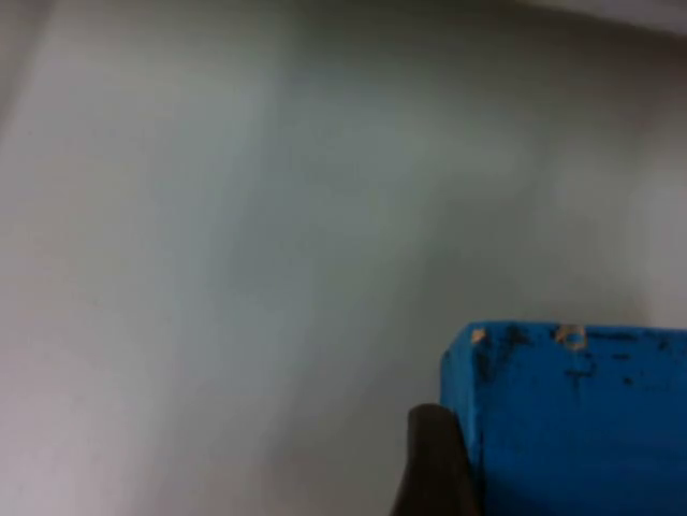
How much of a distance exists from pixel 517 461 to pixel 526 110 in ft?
0.327

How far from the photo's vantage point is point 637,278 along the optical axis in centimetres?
15.2

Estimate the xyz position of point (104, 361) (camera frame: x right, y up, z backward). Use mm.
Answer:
(-56, -20, -156)

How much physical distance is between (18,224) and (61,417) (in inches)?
2.04

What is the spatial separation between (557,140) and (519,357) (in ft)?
0.268

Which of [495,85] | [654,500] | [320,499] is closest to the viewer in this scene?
[654,500]

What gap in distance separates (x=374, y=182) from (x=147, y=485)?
89 mm

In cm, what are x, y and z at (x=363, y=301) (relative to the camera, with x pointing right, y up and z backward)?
(0.5, -0.6, -15.6)

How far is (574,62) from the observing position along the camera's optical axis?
16.7cm

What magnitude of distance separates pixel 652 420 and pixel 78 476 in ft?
0.395

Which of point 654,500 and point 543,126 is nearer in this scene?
point 654,500

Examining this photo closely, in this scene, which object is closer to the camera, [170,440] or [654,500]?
[654,500]

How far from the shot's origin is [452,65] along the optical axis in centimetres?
16.9

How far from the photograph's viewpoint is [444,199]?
0.525ft

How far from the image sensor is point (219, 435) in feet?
0.494

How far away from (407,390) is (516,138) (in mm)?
68

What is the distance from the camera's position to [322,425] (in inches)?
5.90

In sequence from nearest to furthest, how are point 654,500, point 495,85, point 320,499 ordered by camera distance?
1. point 654,500
2. point 320,499
3. point 495,85

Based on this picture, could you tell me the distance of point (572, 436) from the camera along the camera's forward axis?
95 mm

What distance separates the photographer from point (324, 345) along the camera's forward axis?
0.506ft

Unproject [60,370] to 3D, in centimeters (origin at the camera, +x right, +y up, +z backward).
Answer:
(-6.7, -2.2, -15.6)

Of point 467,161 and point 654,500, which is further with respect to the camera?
point 467,161

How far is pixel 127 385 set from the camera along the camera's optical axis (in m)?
0.154
